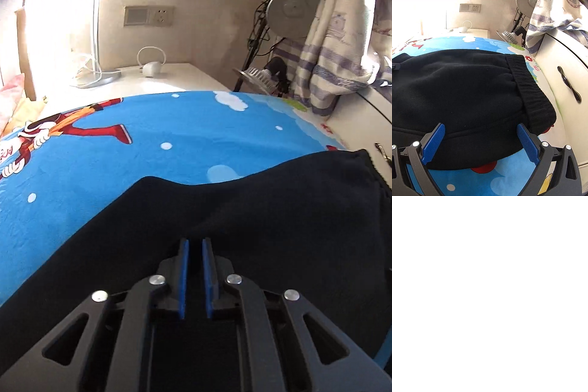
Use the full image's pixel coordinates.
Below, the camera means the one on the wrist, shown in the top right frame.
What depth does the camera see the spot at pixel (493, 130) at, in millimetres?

110 millimetres.

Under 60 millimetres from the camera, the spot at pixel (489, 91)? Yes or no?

No.

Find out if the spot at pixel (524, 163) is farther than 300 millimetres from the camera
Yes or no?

No.

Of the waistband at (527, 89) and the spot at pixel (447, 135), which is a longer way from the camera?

The waistband at (527, 89).

